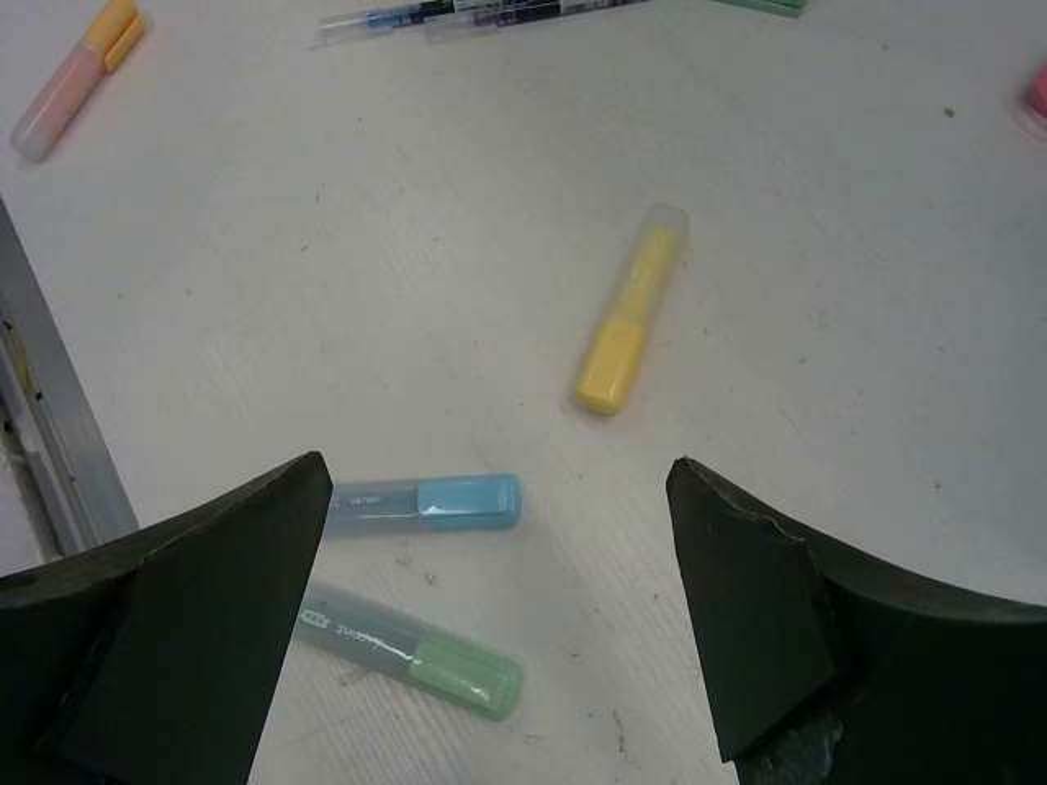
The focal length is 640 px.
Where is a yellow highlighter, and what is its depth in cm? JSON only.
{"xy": [627, 311], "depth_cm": 30.8}
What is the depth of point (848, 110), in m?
0.359
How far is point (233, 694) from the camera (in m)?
0.103
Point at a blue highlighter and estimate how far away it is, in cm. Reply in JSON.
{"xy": [422, 504], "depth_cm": 27.9}
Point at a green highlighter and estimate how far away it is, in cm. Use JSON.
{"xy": [417, 654], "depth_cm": 26.3}
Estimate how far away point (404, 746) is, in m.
0.264
